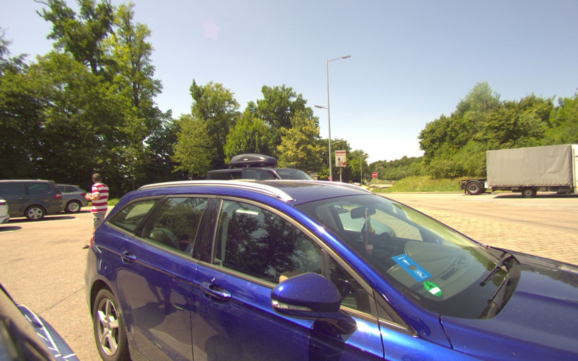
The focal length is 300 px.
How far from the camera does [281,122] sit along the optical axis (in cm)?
7483

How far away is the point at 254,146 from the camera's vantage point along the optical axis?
34.7 metres

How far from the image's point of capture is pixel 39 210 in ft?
41.2

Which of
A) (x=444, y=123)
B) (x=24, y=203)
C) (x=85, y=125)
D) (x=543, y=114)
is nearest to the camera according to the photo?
(x=24, y=203)

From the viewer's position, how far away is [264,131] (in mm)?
36409

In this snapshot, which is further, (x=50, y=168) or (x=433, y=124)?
(x=433, y=124)

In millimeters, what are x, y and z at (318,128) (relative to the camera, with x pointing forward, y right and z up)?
(24341, 2334, 4082)

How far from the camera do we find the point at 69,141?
25.2 metres

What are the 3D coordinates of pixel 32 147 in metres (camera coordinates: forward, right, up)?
(22.56, -19.48, 2.39)

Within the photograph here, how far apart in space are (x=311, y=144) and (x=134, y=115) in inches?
767

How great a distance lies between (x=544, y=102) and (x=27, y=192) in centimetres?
5860

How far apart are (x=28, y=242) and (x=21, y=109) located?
20610 mm

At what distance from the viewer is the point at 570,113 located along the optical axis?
3405 cm

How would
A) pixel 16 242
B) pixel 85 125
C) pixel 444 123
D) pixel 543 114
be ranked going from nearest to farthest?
1. pixel 16 242
2. pixel 85 125
3. pixel 543 114
4. pixel 444 123

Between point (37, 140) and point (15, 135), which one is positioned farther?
point (37, 140)

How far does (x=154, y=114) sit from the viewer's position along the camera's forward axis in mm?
36490

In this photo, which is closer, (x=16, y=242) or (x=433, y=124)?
(x=16, y=242)

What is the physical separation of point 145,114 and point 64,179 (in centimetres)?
1240

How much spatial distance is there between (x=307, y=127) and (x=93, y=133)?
17.5 meters

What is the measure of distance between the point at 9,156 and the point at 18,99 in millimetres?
4358

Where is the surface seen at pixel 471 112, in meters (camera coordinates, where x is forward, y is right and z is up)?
(43.63, 26.17, 9.42)

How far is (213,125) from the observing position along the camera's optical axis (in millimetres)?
43503

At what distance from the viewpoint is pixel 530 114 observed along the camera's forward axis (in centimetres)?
3729
